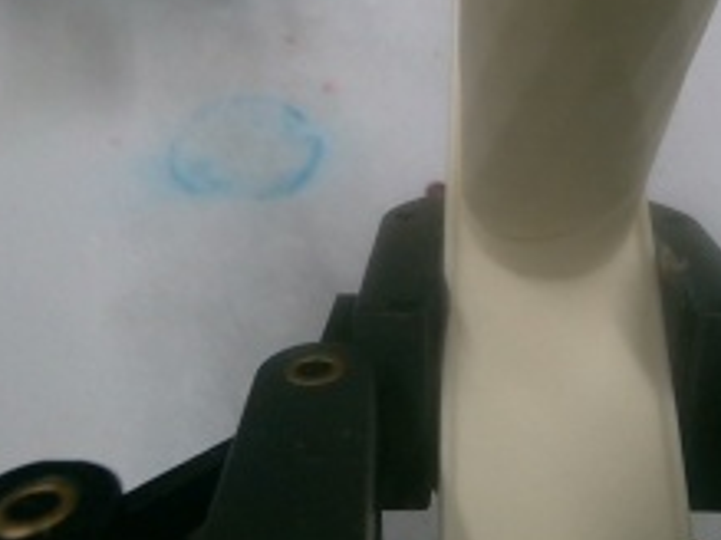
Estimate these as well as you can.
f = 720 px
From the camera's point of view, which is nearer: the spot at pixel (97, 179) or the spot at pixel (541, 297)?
the spot at pixel (541, 297)
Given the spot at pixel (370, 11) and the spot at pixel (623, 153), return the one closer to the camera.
the spot at pixel (623, 153)
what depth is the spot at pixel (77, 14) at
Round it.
about 28 centimeters
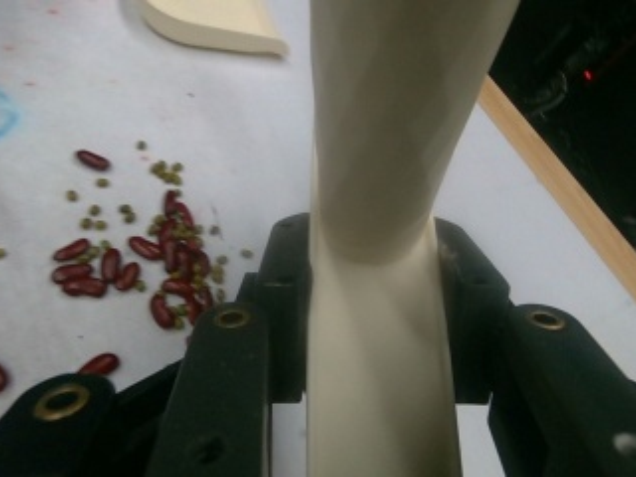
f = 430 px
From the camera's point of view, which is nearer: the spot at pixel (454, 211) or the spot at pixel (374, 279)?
the spot at pixel (374, 279)
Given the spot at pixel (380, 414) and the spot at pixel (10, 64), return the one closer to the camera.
the spot at pixel (380, 414)
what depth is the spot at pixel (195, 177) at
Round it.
about 24 centimeters
